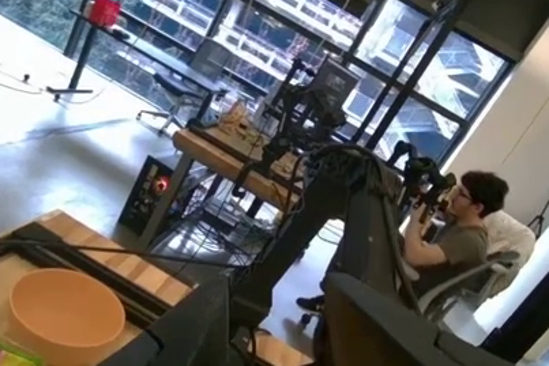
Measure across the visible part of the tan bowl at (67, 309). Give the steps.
Actual size ≈ 14.1 cm
Edge pixels: (17, 284), (107, 345)
Size in the image = √((107 - 17)² + (345 - 284)²) = 109 px
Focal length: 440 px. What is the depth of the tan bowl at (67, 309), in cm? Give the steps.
Distance from the camera = focal length × actual size / size in the image = 440 × 14.1 / 109 = 56.9 cm
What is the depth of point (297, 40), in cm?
409.7
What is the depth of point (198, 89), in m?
4.306
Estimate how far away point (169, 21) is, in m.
4.243
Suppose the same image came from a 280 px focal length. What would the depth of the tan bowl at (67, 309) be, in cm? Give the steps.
Distance from the camera = focal length × actual size / size in the image = 280 × 14.1 / 109 = 36.2 cm
